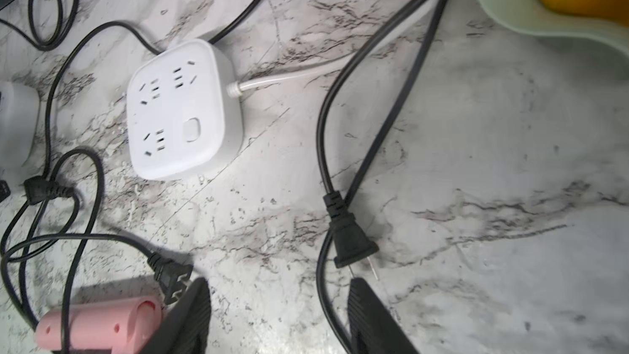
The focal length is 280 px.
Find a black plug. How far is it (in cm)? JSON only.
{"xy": [41, 188], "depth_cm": 30.5}
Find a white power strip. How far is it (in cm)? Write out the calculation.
Location: (184, 116)
Edges: (170, 49), (193, 174)
Apparent size = √((193 − 170)² + (174 − 49)²) = 127 px
Real size ≈ 10.0 cm
Depth = focal length × real size / apparent size = 280 × 10.0 / 127 = 22.0 cm
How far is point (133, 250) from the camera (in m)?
0.27
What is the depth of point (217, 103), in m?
0.21
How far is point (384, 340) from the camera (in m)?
0.07
